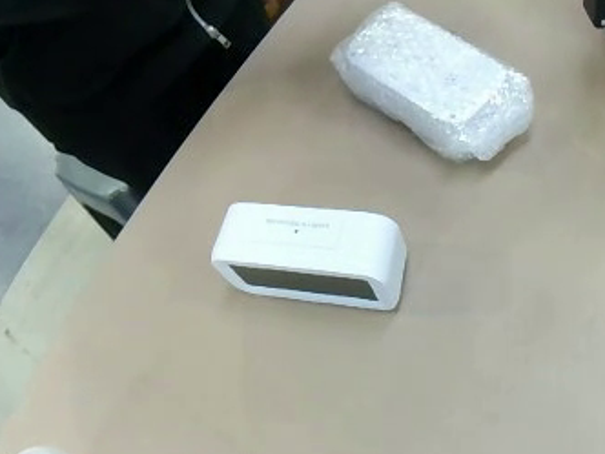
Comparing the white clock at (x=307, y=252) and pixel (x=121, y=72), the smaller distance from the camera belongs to the white clock at (x=307, y=252).
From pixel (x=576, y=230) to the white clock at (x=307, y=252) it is 20.7cm.
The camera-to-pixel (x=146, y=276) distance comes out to 57.7cm.
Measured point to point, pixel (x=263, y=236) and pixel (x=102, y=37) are 32.0cm apart.
